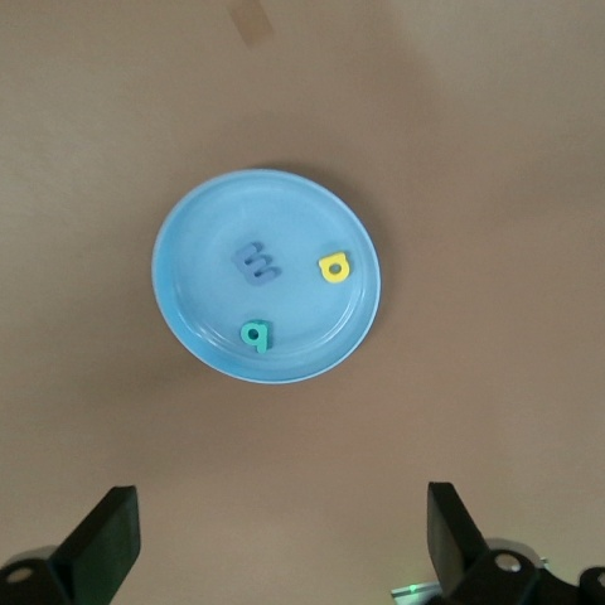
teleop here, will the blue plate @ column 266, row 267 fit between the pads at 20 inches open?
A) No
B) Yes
B
